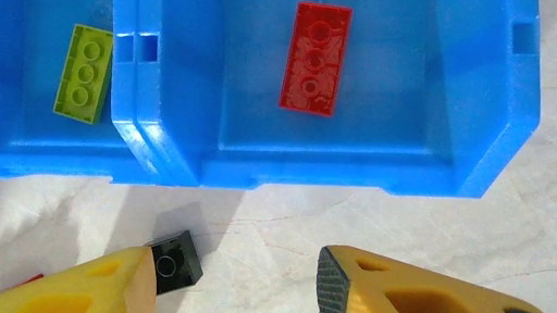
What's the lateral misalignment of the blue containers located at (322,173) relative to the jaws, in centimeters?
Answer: 4.5 to the right
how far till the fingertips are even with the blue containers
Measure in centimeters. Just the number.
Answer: 11.3
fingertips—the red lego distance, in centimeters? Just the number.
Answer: 18.0
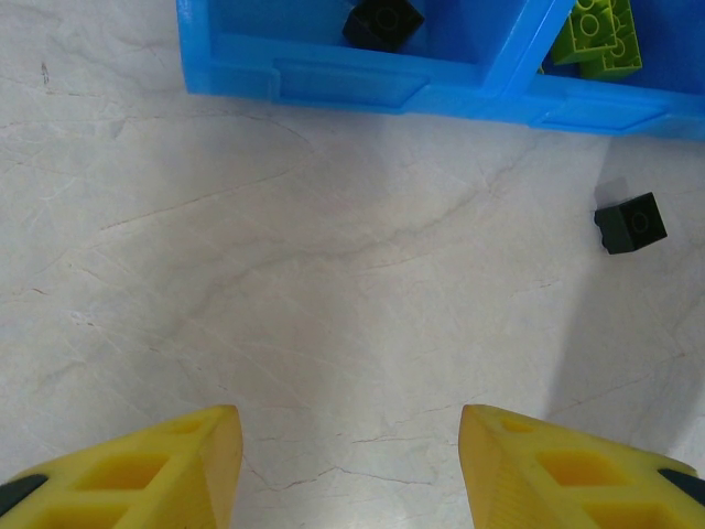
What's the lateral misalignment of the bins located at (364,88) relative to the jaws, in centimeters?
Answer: 0.9 to the right
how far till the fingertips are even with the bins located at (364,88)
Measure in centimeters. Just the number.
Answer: 16.4
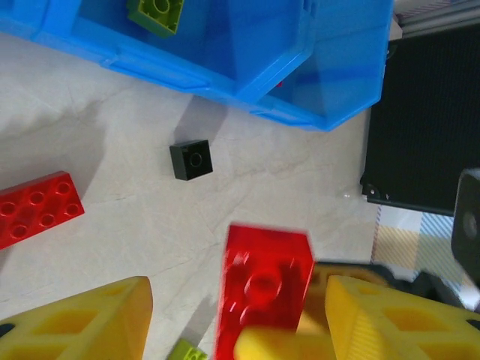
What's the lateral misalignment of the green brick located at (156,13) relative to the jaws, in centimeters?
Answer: 5.8 to the left
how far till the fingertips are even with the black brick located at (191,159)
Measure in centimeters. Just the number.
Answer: 18.1
